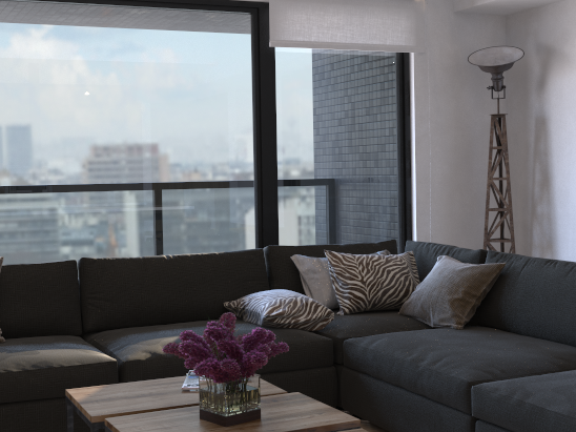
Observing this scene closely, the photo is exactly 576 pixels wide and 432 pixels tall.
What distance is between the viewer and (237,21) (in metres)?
5.26

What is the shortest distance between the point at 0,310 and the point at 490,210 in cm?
294

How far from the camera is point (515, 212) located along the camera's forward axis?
19.4 feet

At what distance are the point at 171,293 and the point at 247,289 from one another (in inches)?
15.6

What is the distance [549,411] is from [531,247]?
3029 mm

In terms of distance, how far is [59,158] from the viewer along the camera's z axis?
4877 millimetres

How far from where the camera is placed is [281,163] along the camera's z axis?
5.41m

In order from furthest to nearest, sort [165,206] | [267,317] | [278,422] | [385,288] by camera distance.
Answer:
[165,206] → [385,288] → [267,317] → [278,422]

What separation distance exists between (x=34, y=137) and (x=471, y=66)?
2.71 metres

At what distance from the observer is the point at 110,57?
4.97 metres

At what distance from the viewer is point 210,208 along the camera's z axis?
5.24m

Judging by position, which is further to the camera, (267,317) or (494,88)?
(494,88)

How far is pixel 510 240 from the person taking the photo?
5.60 metres

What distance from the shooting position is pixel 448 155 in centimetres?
578

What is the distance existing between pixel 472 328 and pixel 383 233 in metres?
1.61

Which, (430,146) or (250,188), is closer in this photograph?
(250,188)

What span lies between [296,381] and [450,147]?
2.30m

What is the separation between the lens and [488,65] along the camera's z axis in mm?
5628

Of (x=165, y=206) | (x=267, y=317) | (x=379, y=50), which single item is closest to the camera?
(x=267, y=317)

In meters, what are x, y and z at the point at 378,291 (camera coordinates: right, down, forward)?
(0.44, 0.37, 4.56)

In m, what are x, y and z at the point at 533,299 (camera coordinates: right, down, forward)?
(1.04, 0.35, 3.97)

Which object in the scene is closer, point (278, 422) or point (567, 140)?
point (278, 422)

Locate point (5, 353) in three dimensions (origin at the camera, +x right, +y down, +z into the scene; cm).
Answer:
(-112, 55, 371)
